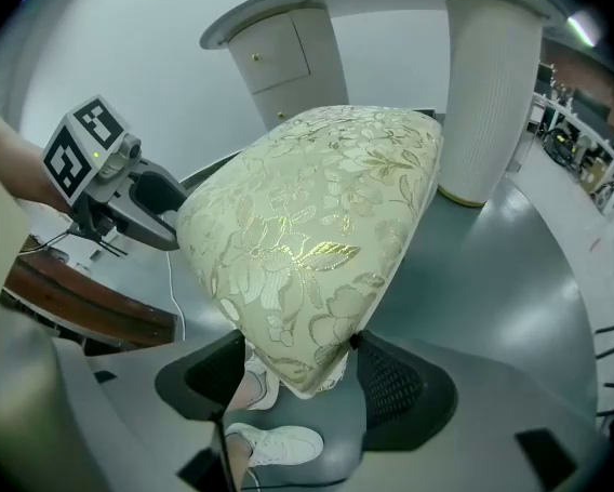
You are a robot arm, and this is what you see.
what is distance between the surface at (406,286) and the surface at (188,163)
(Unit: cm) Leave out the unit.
168.7
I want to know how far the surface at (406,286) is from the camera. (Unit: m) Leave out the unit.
0.452
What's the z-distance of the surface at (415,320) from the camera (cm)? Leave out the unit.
39.4
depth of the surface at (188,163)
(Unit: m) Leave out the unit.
1.122
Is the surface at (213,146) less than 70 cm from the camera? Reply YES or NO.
NO
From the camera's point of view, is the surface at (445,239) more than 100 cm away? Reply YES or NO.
NO
